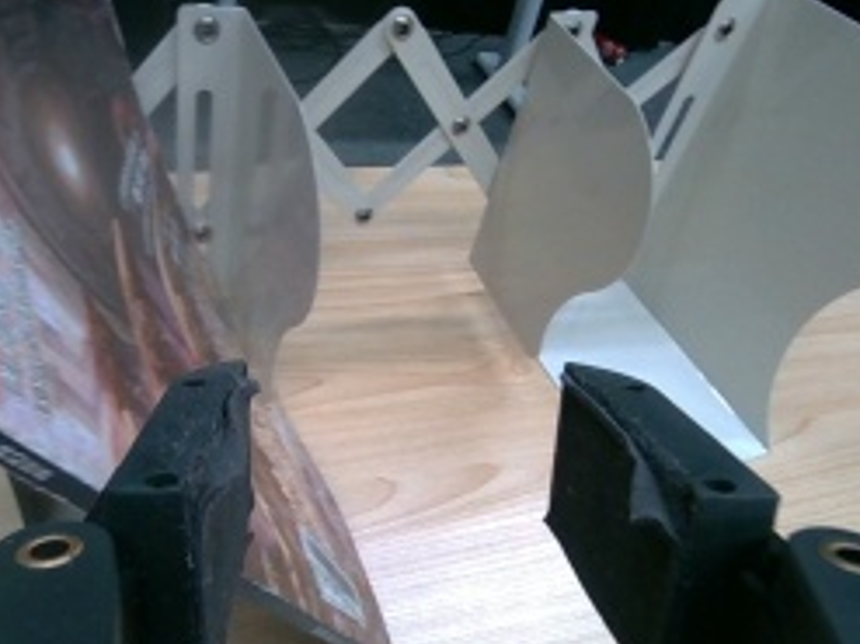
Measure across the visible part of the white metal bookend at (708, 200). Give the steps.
Real size ~ 16.1 cm
Edges: (528, 98), (858, 285)
Size in pixels = sqrt((858 - 528)**2 + (285 - 98)**2) = 379 px
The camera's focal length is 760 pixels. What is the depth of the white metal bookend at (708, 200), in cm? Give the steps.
Distance from the camera = focal length * real size / size in pixels = 760 * 16.1 / 379 = 32.3 cm
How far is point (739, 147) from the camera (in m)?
0.355
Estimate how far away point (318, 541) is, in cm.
25.9
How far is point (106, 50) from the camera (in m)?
0.242
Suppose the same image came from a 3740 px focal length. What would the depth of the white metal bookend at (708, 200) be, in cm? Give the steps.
Distance from the camera = focal length * real size / size in pixels = 3740 * 16.1 / 379 = 158.9 cm
